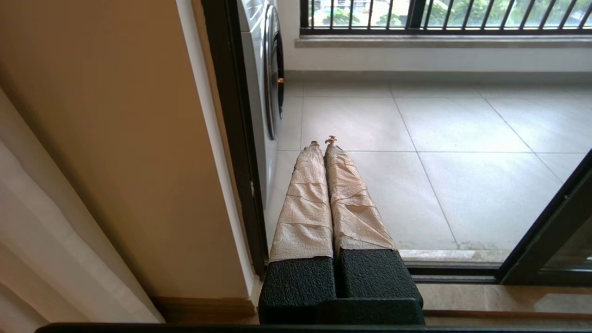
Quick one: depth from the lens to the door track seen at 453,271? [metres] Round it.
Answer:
1.04m
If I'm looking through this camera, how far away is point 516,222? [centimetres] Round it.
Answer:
121cm
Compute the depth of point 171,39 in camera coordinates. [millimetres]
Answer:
413mm
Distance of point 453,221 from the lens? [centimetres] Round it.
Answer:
122cm
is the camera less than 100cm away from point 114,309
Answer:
yep
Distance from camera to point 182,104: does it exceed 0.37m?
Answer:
yep
